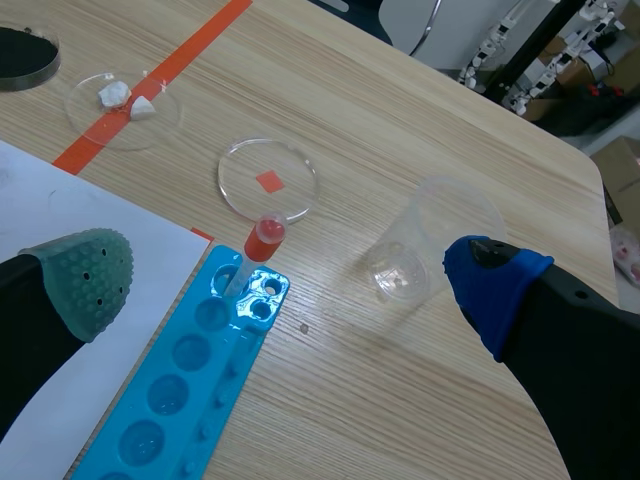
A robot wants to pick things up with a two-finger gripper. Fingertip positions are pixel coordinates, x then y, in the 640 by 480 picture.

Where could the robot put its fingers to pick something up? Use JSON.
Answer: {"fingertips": [[94, 110], [135, 93]]}

